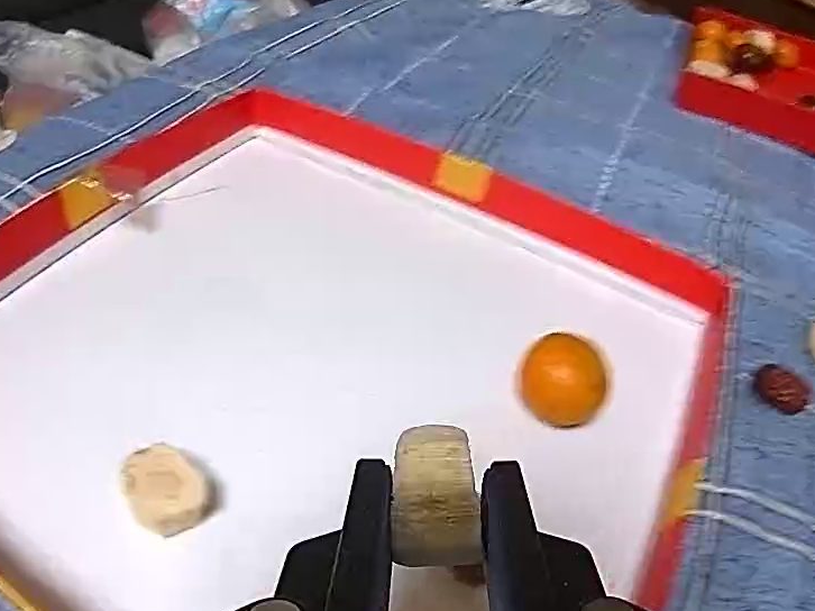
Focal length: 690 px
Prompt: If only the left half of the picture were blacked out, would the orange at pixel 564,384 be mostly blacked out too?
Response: No.

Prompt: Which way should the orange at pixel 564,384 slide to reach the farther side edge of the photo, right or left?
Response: Left.

